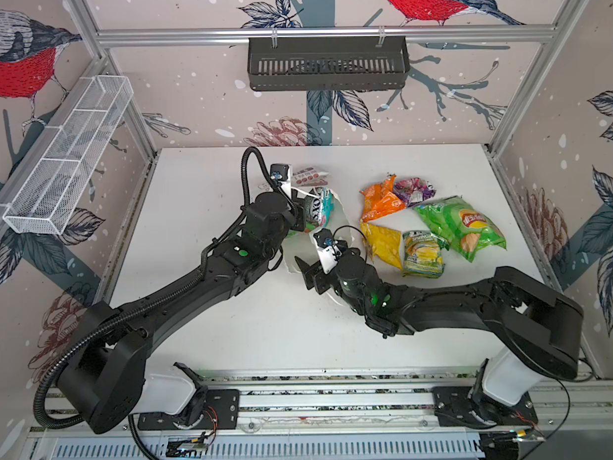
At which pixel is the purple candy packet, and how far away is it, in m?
(405, 187), 1.036 m
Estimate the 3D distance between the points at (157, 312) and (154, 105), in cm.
82.1
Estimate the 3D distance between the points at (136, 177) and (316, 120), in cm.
63.1
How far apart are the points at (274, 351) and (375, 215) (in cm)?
44.1
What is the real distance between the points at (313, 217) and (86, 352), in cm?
61.7
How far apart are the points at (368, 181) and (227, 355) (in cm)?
62.6
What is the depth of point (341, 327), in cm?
85.9
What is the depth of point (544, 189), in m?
1.014
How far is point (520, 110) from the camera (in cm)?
112.4
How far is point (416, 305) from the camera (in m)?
0.601
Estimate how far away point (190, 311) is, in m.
0.621
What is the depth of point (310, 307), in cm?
88.6
